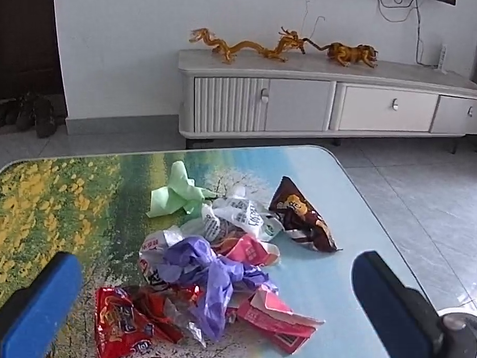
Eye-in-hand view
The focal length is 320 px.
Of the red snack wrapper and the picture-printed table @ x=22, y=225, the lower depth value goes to the red snack wrapper.
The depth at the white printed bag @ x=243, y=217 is 13 inches.
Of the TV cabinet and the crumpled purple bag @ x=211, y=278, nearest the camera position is the crumpled purple bag.
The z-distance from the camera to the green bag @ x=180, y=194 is 16 inches.
